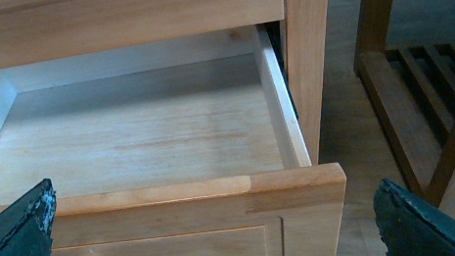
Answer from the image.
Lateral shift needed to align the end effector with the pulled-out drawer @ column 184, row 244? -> 0.2 cm to the left
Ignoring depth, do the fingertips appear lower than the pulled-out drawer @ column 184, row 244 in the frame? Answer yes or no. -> no
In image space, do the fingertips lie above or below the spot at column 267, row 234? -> above
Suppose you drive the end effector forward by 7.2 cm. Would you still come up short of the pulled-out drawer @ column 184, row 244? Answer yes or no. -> yes
